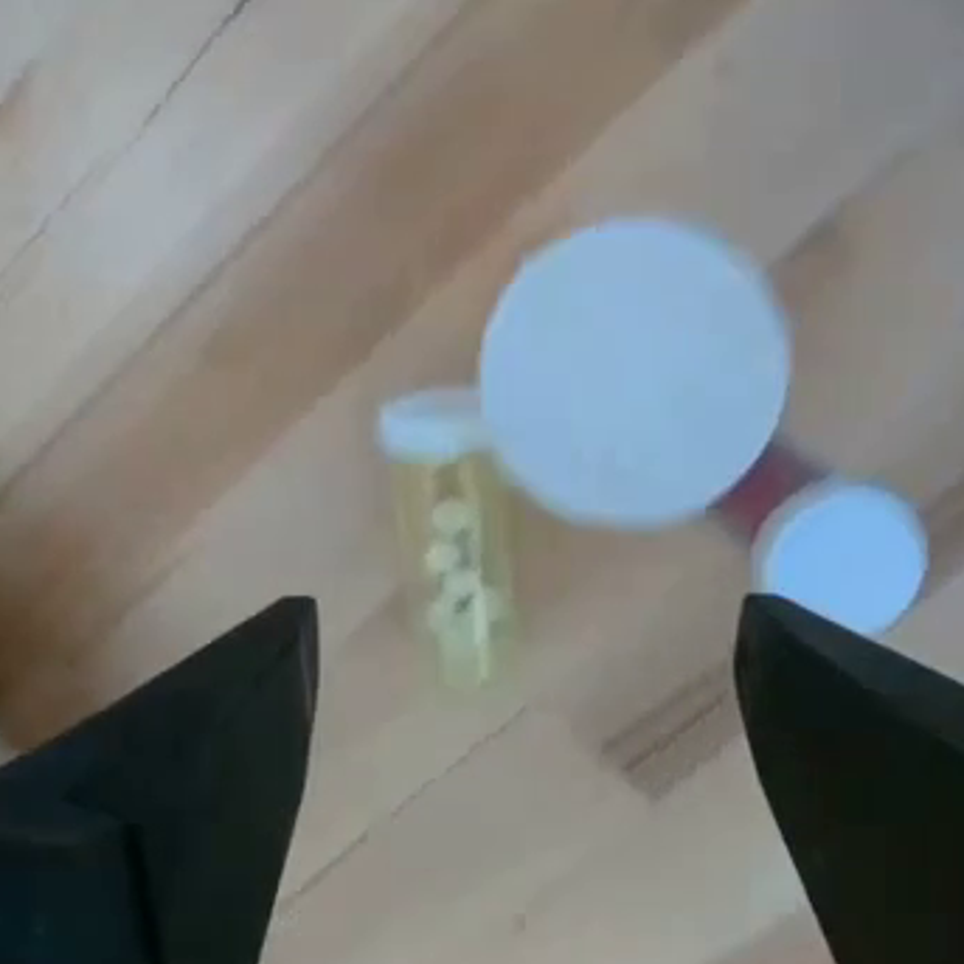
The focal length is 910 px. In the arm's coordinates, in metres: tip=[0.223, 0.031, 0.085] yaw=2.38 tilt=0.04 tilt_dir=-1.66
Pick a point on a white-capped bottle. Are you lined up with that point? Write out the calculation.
White-capped bottle: pixel (636, 369)
Where the gripper would land: (509, 411)
Gap right in the image ≈ 0.015 m
Gap up in the image ≈ 0.024 m
Image right, in the arm's axes = (cos(yaw), sin(yaw)) = (cos(2.38), sin(2.38)) = (-0.724, 0.690)
Image up, in the arm's axes = (-sin(yaw), cos(yaw)) = (-0.690, -0.724)
Move = gap right × image right + gap up × image up = 0.015 × (-0.724, 0.690) + 0.024 × (-0.690, -0.724) = (-0.027, -0.007) m
Goal = tip + move = (0.223, 0.031) + (-0.027, -0.007) = (0.196, 0.024) m
Length of the move = √((-0.027)² + (-0.007)²) = 0.028 m
Lined up (within 0.02 m)? 0.028 ≥ 0.02, so no
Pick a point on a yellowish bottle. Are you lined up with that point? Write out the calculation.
Yellowish bottle: pixel (448, 541)
Where the gripper would land: (509, 411)
Gap right in the image ≈ -0.013 m
Gap up in the image ≈ -0.031 m
Image right, in the arm's axes = (cos(yaw), sin(yaw)) = (cos(2.38), sin(2.38)) = (-0.724, 0.690)
Image up, in the arm's axes = (-sin(yaw), cos(yaw)) = (-0.690, -0.724)
Move = gap right × image right + gap up × image up = -0.013 × (-0.724, 0.690) + (-0.031) × (-0.690, -0.724) = (0.031, 0.013) m
Goal = tip + move = (0.223, 0.031) + (0.031, 0.013) = (0.254, 0.044) m
Length of the move = √(0.031² + 0.013²) = 0.034 m
Lined up (within 0.02 m)? 0.034 ≥ 0.02, so no
